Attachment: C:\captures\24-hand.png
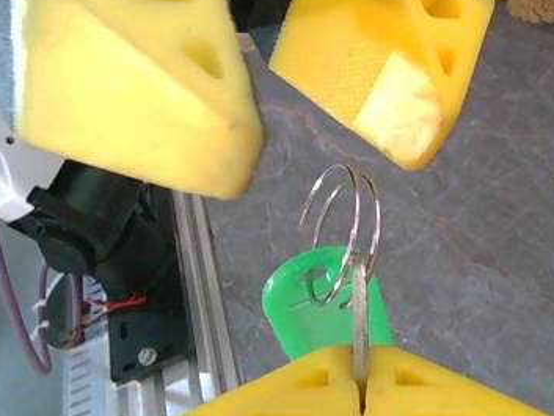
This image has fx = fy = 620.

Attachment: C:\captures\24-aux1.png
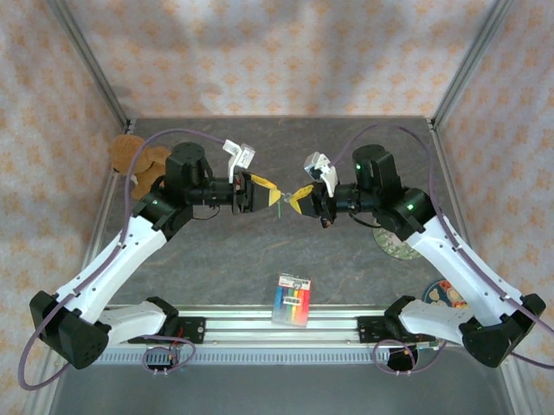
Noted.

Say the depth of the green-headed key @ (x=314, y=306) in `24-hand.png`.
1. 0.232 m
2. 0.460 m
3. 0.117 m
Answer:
3
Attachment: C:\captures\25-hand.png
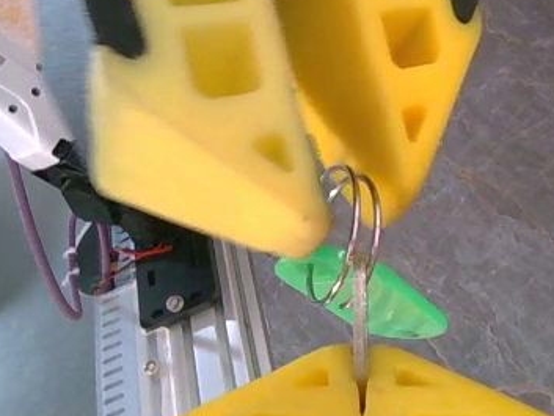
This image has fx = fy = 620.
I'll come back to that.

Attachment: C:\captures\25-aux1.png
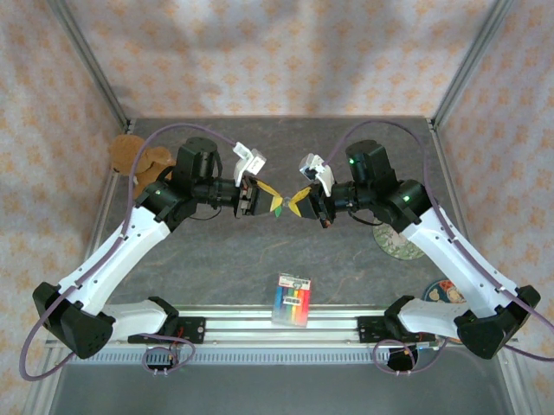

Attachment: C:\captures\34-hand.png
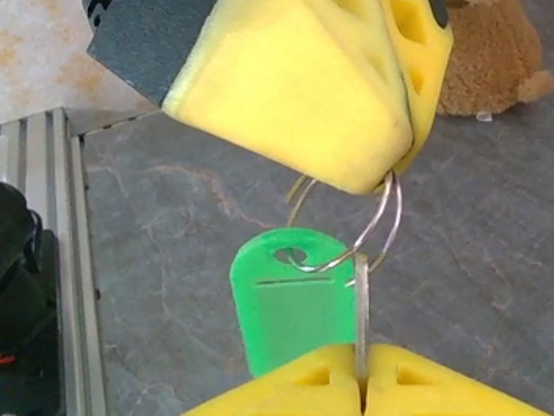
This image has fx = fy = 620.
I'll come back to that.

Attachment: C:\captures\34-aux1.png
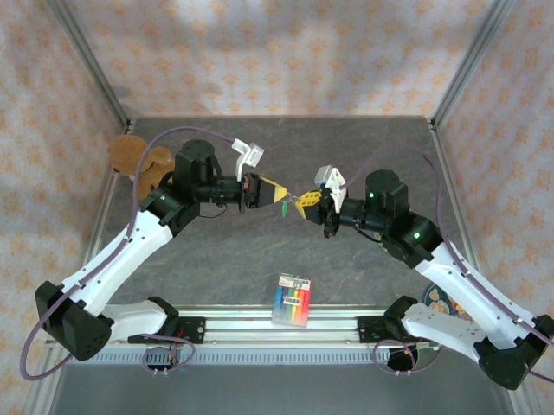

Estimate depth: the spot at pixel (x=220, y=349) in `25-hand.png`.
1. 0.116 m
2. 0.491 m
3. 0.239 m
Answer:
2
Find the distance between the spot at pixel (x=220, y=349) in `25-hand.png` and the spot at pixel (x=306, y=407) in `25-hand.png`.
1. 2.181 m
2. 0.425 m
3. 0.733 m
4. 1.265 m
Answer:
2
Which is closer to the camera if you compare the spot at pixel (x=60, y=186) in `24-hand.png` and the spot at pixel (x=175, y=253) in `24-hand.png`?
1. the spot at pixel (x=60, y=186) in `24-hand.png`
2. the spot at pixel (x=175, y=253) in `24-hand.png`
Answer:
1
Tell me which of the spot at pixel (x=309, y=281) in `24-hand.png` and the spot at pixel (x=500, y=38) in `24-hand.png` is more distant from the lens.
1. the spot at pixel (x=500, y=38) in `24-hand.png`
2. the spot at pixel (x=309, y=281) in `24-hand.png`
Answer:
1
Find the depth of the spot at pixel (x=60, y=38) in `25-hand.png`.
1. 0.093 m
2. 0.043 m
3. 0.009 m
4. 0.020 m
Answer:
1
